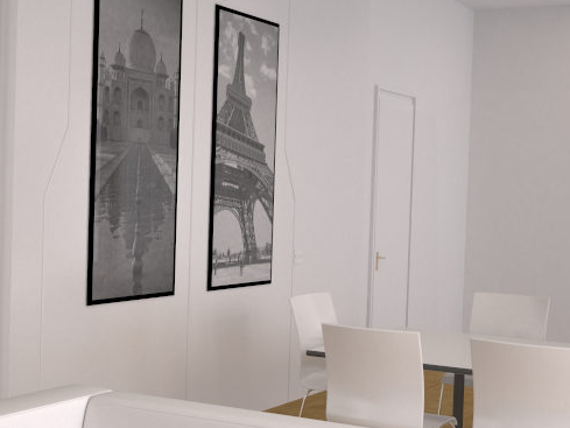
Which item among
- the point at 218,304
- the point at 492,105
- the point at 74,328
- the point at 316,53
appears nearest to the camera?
the point at 74,328

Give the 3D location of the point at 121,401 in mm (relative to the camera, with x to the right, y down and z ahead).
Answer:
(-502, 578, 3173)

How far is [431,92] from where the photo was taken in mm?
10035

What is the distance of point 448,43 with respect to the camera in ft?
34.0

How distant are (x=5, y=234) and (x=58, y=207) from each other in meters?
0.35

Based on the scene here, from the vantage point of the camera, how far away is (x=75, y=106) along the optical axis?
5.32 m

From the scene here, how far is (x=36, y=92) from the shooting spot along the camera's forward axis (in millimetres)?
5073

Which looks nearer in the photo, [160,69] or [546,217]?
[160,69]

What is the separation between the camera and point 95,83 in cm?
544

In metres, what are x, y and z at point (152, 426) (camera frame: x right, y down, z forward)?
(-0.40, 0.63, 3.08)

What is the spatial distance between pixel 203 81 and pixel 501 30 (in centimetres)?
541

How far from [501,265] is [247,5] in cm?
518

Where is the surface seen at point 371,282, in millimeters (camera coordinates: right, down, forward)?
(744, 594, 8910)

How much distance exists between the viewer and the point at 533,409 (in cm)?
424

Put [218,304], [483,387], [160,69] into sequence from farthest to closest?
[218,304]
[160,69]
[483,387]

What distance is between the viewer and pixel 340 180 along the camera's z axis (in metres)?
8.02

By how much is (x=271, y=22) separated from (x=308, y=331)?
2.32 metres

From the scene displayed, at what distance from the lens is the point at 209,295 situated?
647 cm

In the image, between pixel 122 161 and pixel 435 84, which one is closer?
pixel 122 161

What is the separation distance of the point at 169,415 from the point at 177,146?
321 centimetres

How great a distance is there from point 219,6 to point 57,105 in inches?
63.6

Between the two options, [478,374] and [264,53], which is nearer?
[478,374]

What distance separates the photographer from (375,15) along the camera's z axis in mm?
8853
